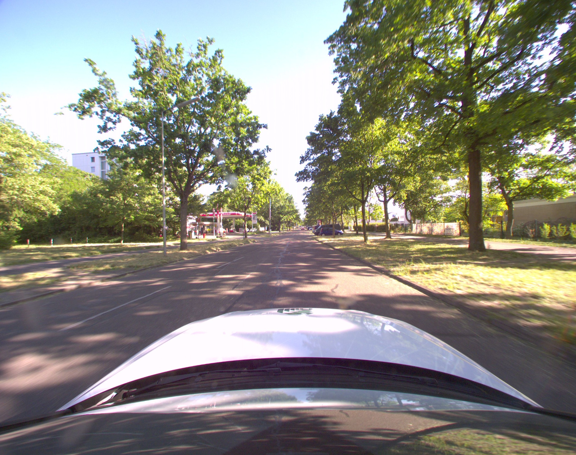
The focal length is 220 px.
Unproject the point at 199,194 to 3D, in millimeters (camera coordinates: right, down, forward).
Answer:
(-15038, -5022, 34835)

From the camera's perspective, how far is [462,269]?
21.7 ft

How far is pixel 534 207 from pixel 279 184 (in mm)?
38559

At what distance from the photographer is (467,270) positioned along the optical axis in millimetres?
6527

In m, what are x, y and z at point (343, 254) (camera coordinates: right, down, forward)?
(2.85, 1.56, 11.88)

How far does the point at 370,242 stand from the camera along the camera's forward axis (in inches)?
731

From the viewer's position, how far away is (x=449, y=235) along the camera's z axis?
77.7 ft

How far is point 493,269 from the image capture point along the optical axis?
21.7 feet

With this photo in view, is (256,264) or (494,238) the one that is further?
(494,238)

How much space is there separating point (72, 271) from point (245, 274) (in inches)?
319

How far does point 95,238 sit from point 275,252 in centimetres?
3455

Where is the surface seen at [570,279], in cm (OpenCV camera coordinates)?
(668, 126, 517)

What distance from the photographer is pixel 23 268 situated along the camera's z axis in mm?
9949

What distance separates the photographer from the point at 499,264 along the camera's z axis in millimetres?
7332

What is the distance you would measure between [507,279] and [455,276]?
3.33ft

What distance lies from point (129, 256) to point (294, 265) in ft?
34.7

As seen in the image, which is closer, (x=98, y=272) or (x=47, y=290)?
(x=47, y=290)

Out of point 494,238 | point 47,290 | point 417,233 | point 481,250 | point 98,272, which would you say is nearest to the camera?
point 47,290

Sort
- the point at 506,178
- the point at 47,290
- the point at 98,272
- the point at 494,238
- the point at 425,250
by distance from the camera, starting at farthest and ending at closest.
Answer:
the point at 494,238 > the point at 506,178 > the point at 425,250 > the point at 98,272 > the point at 47,290

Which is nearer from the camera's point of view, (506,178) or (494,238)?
(506,178)

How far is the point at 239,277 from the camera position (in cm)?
679

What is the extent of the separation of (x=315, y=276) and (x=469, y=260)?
6731 mm

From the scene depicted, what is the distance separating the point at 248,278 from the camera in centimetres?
651
